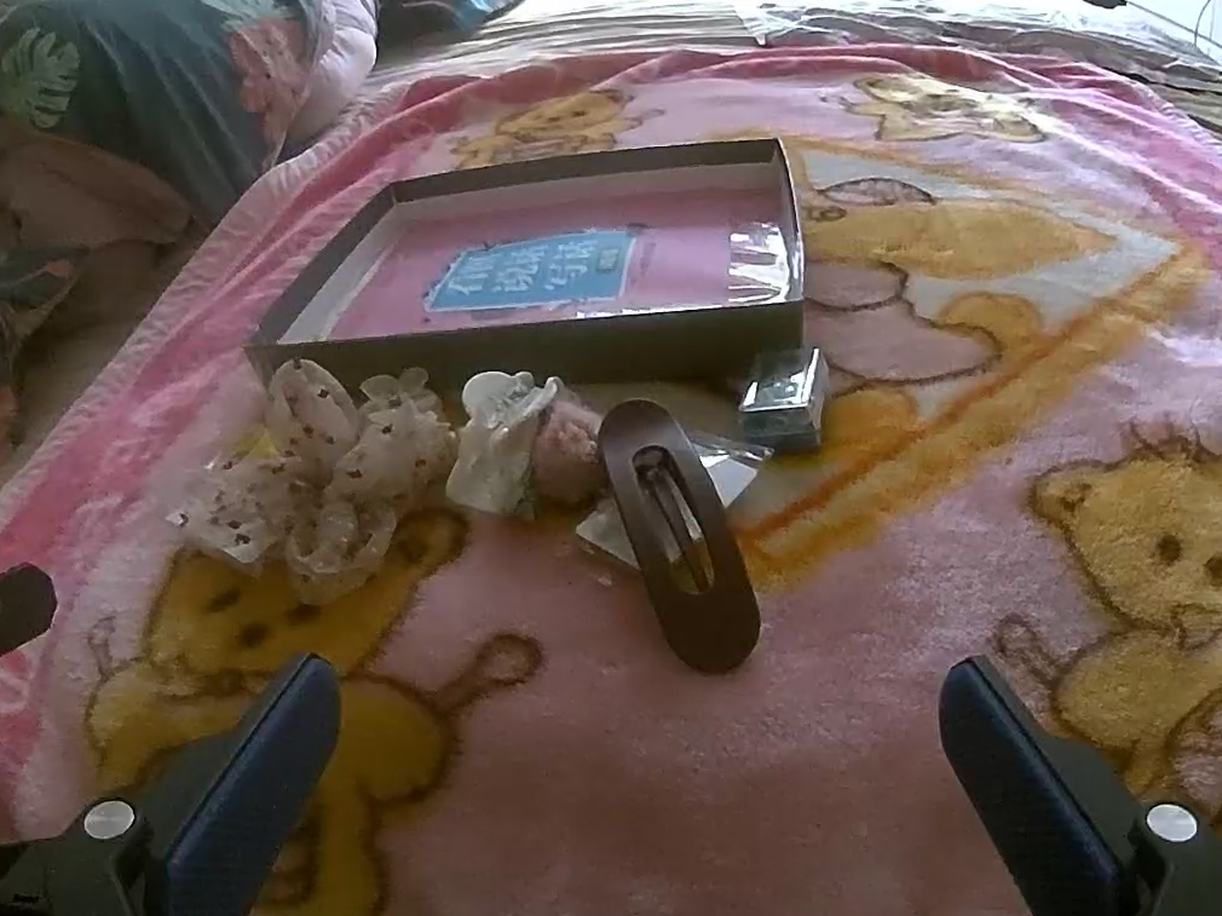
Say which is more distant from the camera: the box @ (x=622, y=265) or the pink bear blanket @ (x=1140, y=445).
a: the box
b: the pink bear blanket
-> a
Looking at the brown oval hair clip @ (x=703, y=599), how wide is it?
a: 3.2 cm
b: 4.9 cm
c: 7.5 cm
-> a
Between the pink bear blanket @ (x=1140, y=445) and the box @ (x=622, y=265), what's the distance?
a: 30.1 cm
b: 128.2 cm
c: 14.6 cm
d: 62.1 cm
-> a
